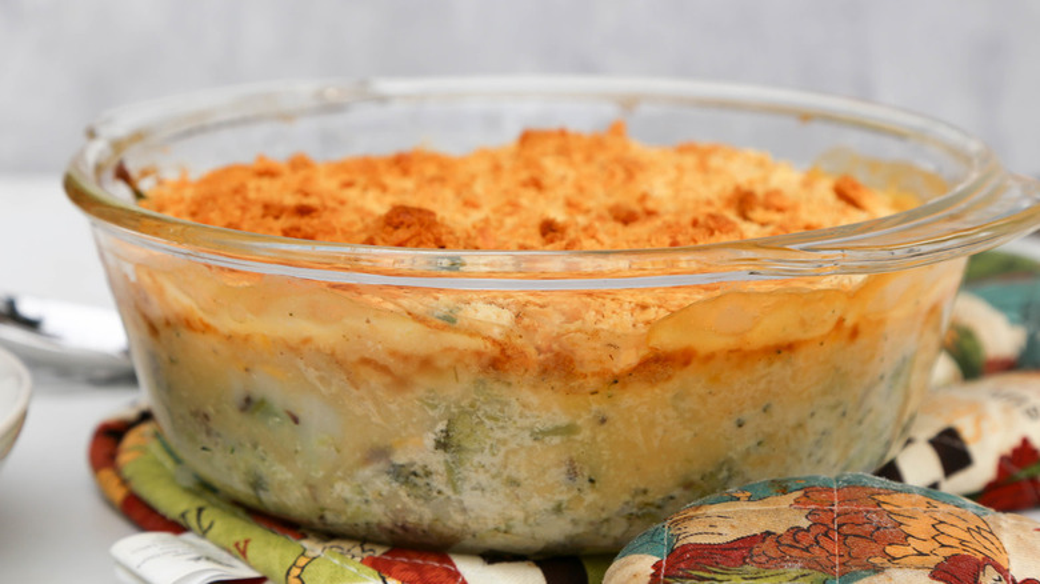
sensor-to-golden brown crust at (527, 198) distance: 44.0 centimetres
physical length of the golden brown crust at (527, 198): 19.7 centimetres
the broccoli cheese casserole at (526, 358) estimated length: 17.7 centimetres
